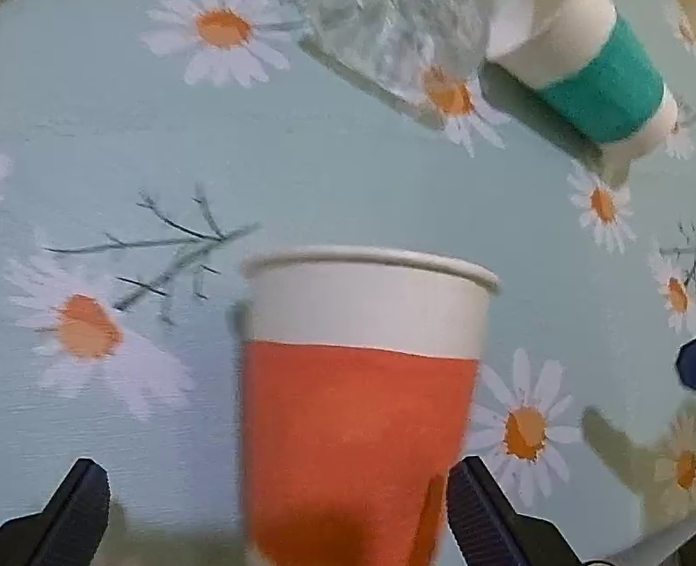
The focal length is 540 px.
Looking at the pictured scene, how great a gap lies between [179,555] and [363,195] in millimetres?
147

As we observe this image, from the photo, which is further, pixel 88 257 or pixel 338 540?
pixel 88 257

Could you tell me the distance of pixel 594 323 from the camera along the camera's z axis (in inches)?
9.62

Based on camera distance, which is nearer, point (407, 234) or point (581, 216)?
point (407, 234)

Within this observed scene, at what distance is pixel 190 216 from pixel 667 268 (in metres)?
0.263

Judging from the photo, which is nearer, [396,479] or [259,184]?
[396,479]

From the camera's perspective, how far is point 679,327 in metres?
0.275

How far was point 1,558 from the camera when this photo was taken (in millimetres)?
67

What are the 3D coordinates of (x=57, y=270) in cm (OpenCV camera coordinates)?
(-9.4, -0.5, 15.9)

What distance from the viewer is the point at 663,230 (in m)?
0.289

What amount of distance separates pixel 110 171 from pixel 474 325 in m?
0.131

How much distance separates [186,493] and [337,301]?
86 millimetres

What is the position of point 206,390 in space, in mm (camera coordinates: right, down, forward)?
(-46, 35, 169)

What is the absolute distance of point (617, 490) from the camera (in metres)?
0.229

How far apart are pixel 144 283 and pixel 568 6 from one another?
207 millimetres

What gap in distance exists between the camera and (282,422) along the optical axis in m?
0.129

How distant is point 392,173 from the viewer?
21.8 cm

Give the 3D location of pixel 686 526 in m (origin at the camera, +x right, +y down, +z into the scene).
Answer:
(0.319, 0.211, 0.391)

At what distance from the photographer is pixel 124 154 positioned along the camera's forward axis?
0.584 ft

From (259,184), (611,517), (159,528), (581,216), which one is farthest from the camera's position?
(581,216)

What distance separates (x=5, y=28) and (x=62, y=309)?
12.3 centimetres

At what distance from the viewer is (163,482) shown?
15.6 centimetres

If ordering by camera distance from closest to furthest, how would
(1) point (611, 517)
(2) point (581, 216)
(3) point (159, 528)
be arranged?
(3) point (159, 528), (1) point (611, 517), (2) point (581, 216)
